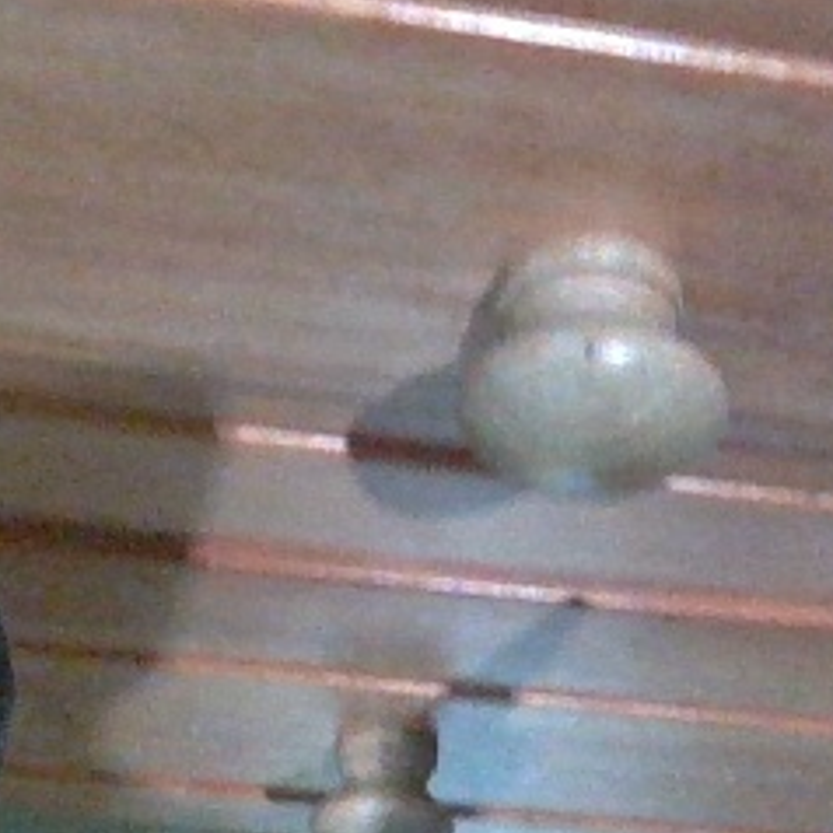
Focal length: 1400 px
What does the round knob at (x=589, y=393) measure across?
Answer:
Roughly 21 mm.
